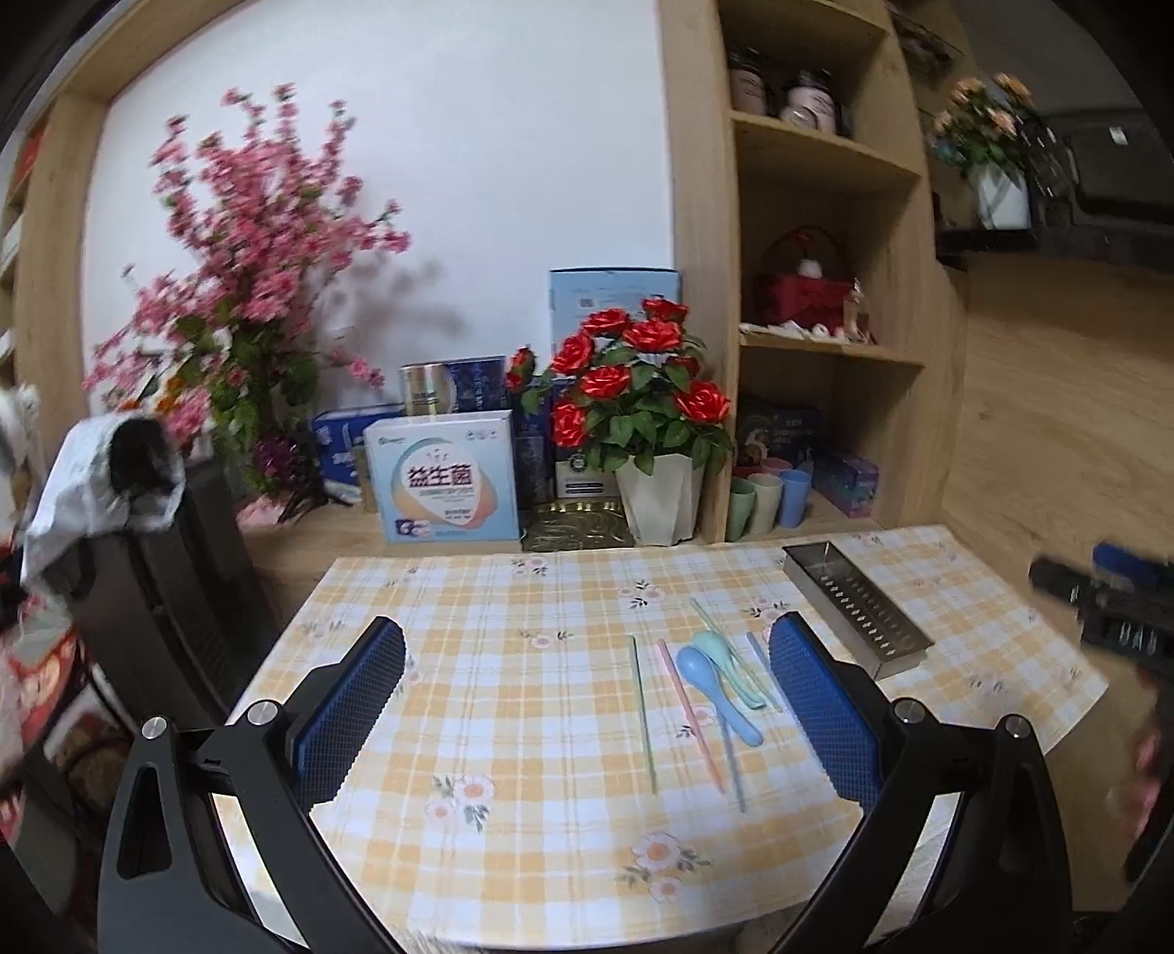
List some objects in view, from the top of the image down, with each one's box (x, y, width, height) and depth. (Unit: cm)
1. red basket: [754, 226, 99, 107], 82.1 cm
2. white blue box: [550, 268, 131, 83], 86.9 cm
3. red rose plant: [506, 298, 226, 177], 63.0 cm
4. white blue box: [313, 404, 91, 100], 94.6 cm
5. white blue box: [365, 410, 155, 133], 79.2 cm
6. white flower pot: [616, 454, 88, 92], 75.5 cm
7. blue plastic cup: [779, 470, 33, 58], 80.3 cm
8. green plastic cup: [726, 477, 30, 65], 76.0 cm
9. metal cutlery tray: [783, 542, 150, 138], 43.7 cm
10. green plastic spoon: [692, 630, 74, 80], 50.1 cm
11. blue plastic spoon: [677, 645, 87, 102], 46.7 cm

